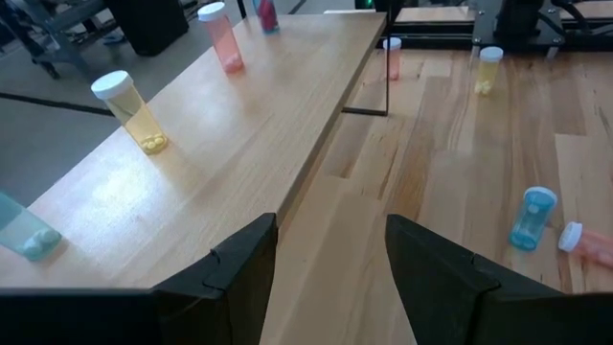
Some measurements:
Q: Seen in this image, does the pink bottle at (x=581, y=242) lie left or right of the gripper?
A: right
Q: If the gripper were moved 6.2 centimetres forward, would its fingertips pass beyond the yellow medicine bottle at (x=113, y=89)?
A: No
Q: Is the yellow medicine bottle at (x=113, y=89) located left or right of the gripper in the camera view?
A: left
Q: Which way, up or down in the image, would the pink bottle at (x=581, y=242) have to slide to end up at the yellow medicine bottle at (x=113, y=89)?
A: up
